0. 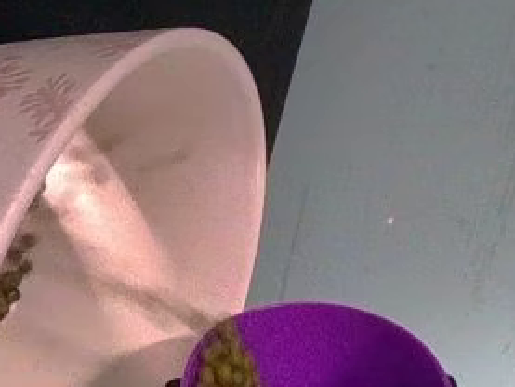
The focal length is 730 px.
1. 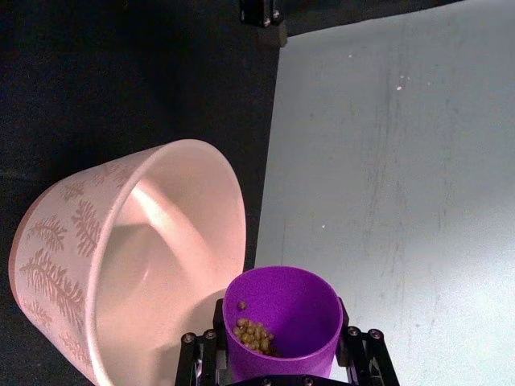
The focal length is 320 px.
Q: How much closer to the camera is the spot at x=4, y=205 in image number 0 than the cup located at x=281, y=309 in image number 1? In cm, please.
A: 5.3
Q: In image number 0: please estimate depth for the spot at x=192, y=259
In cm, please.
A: 23.1
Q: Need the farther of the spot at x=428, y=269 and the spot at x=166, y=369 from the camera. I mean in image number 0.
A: spot at x=428, y=269
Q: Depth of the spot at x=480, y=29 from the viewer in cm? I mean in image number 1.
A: 66.0
